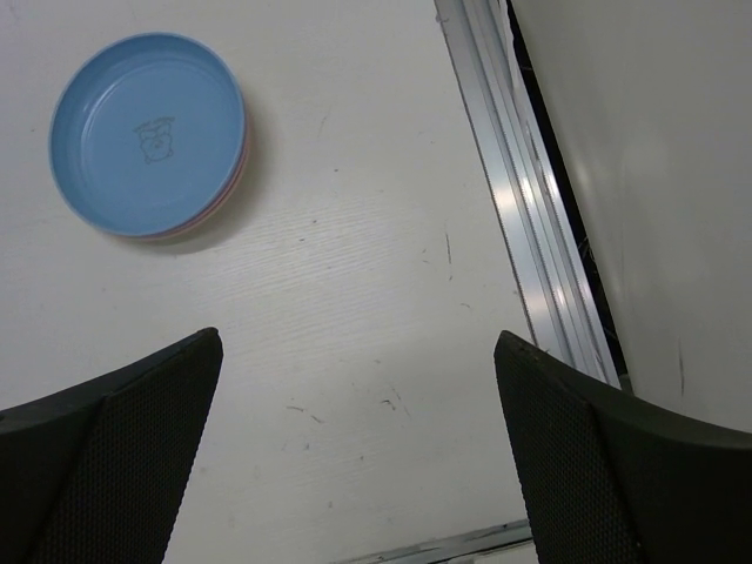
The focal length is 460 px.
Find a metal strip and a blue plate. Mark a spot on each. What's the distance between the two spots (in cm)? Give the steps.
Metal strip: at (555, 290), depth ≈ 45.2 cm
Blue plate: at (147, 134), depth ≈ 45.7 cm
Offset in the image plane ≈ 43.5 cm
Depth offset = 45.7 - 45.2 = 0.5 cm
Total distance = sqrt(offset in the image plane^2 + depth offset^2) = sqrt(43.5^2 + 0.5^2) = 43.5 cm
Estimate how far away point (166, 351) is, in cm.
12.0
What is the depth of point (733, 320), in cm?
31.0
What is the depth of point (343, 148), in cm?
46.5
